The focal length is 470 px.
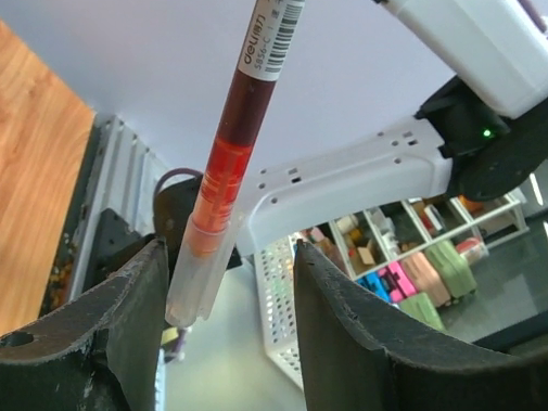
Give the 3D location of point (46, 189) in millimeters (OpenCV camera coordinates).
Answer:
(-224, -16, 443)

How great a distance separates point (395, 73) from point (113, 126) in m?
0.413

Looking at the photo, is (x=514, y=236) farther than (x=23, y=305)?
Yes

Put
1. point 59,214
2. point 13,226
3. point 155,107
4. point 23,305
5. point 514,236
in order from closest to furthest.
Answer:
point 23,305
point 13,226
point 59,214
point 155,107
point 514,236

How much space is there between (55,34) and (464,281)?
3.958 m

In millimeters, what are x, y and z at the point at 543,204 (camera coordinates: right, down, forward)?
(2257, -11, 4120)

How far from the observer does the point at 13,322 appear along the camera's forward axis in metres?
0.333

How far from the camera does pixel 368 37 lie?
25.53 inches

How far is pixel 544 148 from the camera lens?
1.271 ft

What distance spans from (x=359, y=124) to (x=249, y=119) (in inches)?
25.89

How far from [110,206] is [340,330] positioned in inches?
19.39

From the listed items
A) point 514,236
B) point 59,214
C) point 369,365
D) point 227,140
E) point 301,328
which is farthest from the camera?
point 514,236

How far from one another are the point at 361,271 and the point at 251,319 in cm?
380.7

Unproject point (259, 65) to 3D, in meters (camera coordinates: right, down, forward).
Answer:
(-0.003, -0.030, 0.099)

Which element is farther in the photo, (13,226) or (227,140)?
(13,226)

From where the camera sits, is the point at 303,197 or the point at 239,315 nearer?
the point at 303,197

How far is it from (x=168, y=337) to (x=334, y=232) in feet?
14.310

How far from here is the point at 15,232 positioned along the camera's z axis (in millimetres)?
377

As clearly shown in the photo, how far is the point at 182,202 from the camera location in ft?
1.331

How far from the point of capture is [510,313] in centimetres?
374.5

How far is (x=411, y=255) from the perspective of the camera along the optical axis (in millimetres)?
4154

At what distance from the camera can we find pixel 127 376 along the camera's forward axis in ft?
0.289

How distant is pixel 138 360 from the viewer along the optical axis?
98mm
